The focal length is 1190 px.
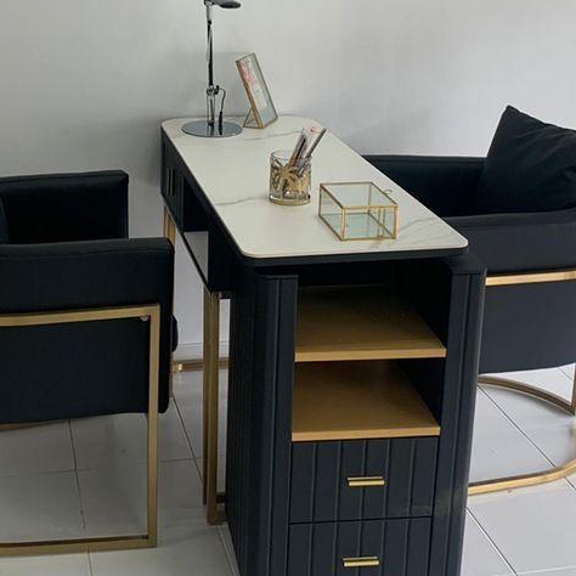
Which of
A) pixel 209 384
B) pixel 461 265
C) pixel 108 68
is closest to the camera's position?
pixel 461 265

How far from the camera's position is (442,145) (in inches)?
142

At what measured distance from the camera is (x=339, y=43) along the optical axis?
3415 millimetres

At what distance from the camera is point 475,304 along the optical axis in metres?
2.31

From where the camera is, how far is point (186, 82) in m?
3.34

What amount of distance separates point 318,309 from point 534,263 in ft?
1.84

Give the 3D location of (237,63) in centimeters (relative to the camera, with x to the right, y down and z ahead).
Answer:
(-14, -60, 318)

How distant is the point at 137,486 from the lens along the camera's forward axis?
2.89m

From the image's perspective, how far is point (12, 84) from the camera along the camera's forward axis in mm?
3223

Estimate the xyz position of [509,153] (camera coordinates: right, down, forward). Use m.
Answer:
(0.56, -0.34, 3.05)

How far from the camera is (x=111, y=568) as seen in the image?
2570mm

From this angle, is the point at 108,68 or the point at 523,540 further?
the point at 108,68

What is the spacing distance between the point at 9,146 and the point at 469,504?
157cm

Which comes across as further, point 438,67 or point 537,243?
point 438,67

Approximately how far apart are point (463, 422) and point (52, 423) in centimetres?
128

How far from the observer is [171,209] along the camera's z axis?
325 centimetres

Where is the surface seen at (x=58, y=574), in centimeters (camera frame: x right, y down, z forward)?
(-50, 62, 254)

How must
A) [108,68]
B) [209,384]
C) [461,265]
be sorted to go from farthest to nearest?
[108,68]
[209,384]
[461,265]

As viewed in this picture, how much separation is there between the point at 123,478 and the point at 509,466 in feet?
3.23

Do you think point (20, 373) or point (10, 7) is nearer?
point (20, 373)

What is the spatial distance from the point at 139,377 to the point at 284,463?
0.42 m

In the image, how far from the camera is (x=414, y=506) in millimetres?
2411

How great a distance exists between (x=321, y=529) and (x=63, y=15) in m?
1.61
